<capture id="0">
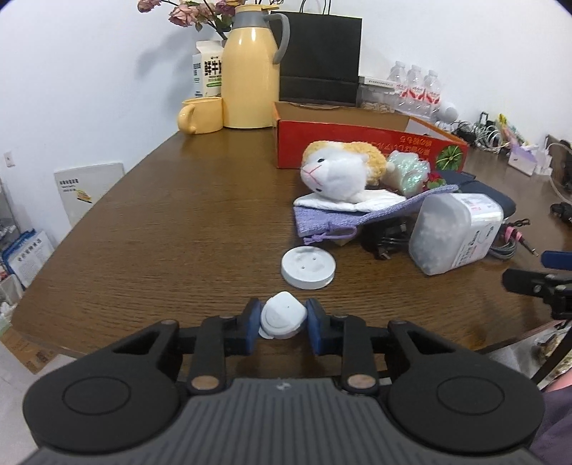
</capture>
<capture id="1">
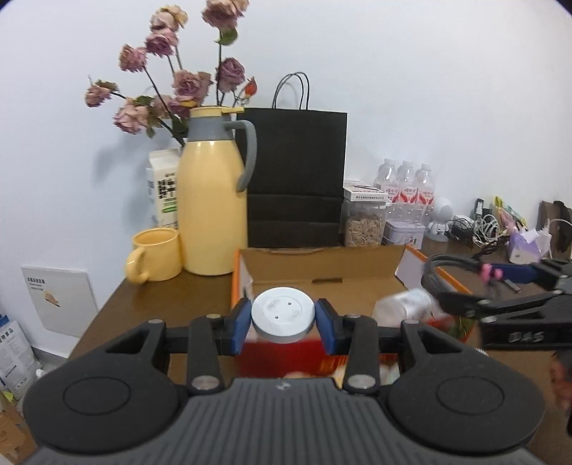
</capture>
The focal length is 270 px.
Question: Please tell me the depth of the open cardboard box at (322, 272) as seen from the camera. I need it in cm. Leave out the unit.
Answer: 48.2

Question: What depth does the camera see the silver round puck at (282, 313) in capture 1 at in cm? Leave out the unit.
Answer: 13.3

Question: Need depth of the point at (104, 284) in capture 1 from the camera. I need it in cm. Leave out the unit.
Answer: 76.8

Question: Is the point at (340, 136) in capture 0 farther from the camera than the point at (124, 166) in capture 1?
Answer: nope

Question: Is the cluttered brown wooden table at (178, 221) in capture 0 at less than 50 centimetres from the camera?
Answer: yep

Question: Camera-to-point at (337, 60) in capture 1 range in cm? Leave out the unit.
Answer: 59.6

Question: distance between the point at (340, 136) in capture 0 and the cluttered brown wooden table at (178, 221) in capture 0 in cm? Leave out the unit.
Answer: 23.8

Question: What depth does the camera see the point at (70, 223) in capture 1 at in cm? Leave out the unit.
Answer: 68.3

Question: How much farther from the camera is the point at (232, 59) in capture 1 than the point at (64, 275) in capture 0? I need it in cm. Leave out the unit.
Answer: 24.9

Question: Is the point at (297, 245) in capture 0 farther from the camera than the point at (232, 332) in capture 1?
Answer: yep

